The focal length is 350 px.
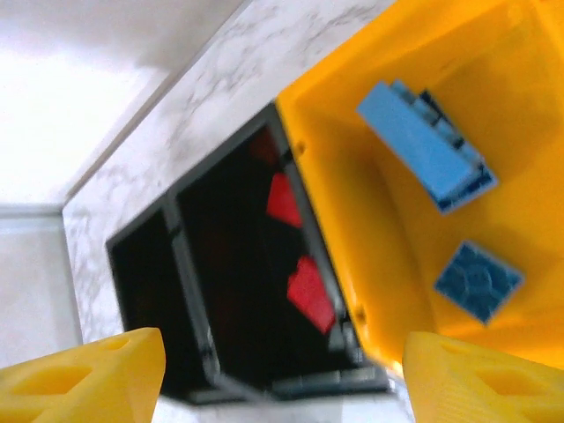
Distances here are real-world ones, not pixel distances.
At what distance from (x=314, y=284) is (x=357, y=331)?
0.072 meters

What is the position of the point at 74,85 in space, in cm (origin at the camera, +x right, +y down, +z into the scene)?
(-21.8, -13.6, 36.1)

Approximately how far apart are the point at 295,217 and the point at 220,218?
63mm

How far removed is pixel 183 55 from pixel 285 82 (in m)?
0.149

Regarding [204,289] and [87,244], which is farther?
[87,244]

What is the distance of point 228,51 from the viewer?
1.087 feet

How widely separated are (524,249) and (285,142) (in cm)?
14.0

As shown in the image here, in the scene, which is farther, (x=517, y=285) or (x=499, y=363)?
(x=517, y=285)

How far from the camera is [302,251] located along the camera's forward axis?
0.908 feet

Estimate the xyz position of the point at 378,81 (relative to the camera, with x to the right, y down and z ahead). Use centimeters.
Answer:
(5.2, -7.2, 18.7)

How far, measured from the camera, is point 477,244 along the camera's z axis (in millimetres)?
197

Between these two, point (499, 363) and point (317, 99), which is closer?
point (499, 363)

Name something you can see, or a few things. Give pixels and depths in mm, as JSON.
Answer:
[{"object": "yellow bin", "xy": [352, 220], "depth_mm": 179}, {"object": "blue lego", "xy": [423, 145], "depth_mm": 161}]

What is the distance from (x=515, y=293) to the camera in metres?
0.185

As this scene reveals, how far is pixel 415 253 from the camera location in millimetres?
217

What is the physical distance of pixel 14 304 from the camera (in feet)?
1.972

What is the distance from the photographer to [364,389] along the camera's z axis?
0.683 ft

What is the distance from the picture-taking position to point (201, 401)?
317mm
